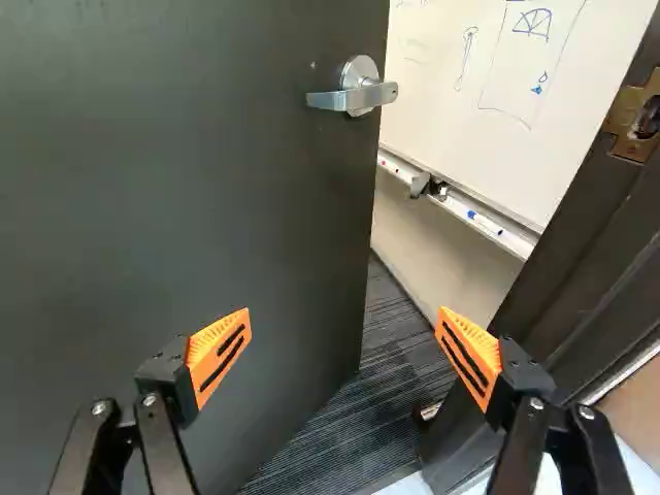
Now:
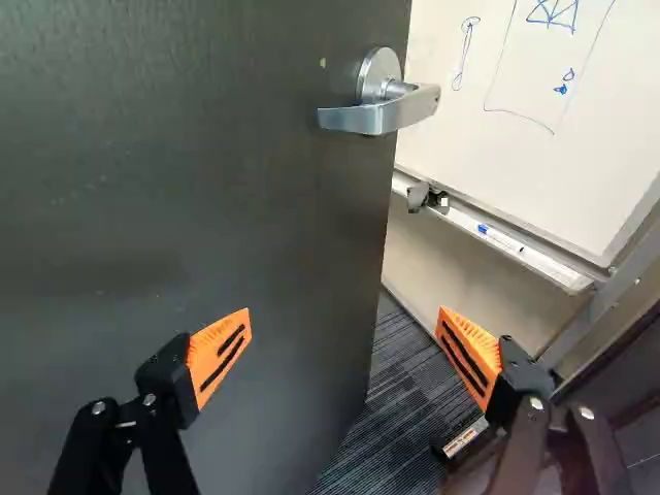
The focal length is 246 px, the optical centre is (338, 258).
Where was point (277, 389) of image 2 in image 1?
[273, 301]
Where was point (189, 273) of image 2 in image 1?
[220, 184]
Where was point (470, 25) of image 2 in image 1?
[470, 34]
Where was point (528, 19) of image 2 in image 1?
[514, 29]
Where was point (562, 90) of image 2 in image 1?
[538, 90]
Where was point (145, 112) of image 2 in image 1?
[207, 88]
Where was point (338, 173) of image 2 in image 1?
[326, 142]
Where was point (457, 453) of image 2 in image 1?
[433, 416]
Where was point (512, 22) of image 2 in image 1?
[501, 31]
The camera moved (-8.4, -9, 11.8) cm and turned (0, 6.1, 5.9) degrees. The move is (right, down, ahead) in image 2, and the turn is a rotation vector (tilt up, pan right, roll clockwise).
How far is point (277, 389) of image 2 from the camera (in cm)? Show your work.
Match in image 1: (273, 301)
Lens distortion: small
Without the rotation = (273, 301) rotated by (0, -6.1, -5.9) degrees = (249, 311)
Parallax in y = 311 − 389 = -78 px
Pixels from centre = 311 − 258 = 53 px
Depth = (focal length × move down − pixels from centre × move ahead) / parallax = (246 × (-9) − 53 × 11.8) / (-78) = (-2214 − 625.4) / (-78) = -2839.4 / (-78) = 36.4 cm
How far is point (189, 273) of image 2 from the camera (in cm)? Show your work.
Match in image 1: (220, 184)
Lens distortion: small
Without the rotation = (220, 184) rotated by (0, -6.1, -5.9) degrees = (178, 194)
Parallax in y = 194 − 273 = -79 px
Pixels from centre = 194 − 258 = -64 px
Depth = (focal length × move down − pixels from centre × move ahead) / parallax = (246 × (-9) − (-64) × 11.8) / (-79) = (-2214 − (-755.2)) / (-79) = -1458.8 / (-79) = 18.5 cm
